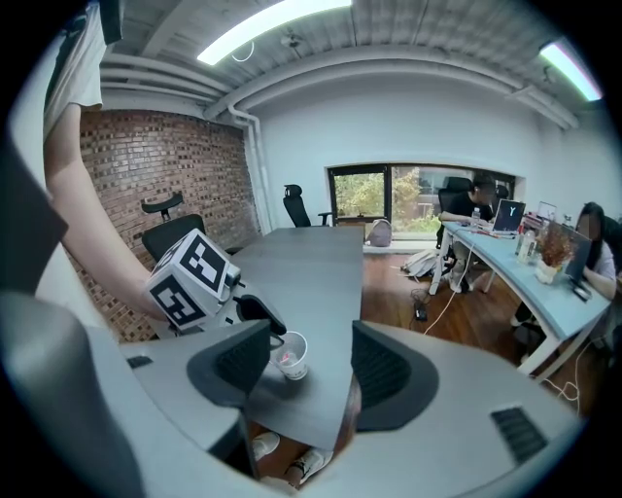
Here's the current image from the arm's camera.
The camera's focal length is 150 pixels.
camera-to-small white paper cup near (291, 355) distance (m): 0.26
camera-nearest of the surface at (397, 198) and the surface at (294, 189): surface at (294, 189)
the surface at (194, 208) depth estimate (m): 1.44
